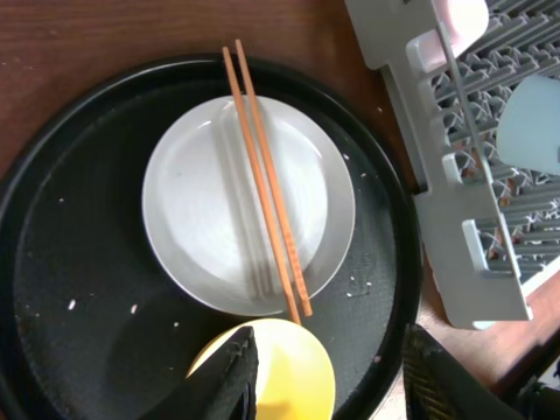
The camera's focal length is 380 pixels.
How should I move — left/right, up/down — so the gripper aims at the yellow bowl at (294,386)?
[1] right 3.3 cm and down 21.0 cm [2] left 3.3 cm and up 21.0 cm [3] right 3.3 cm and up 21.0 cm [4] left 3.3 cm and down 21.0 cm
[4] left 3.3 cm and down 21.0 cm
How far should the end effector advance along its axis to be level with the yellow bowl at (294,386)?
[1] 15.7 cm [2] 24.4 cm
[1] 15.7 cm
